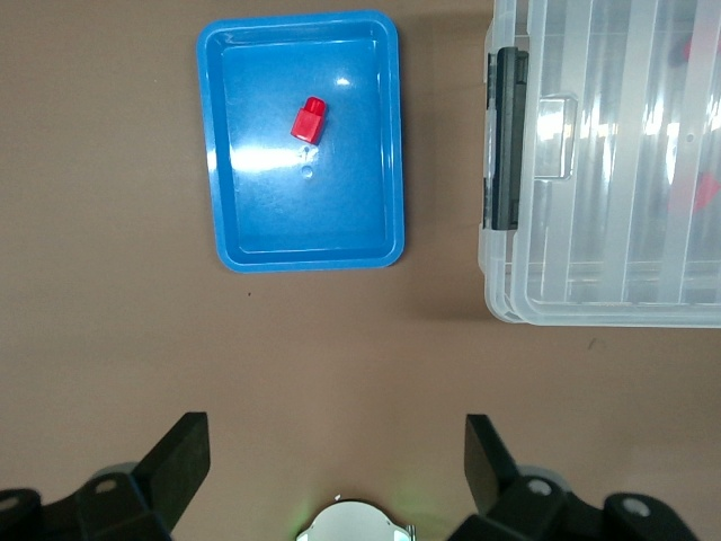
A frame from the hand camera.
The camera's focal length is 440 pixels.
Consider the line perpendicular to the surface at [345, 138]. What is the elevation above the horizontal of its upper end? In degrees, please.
90 degrees
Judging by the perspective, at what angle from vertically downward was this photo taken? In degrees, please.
11 degrees
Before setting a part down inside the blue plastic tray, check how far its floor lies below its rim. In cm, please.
2.7 cm
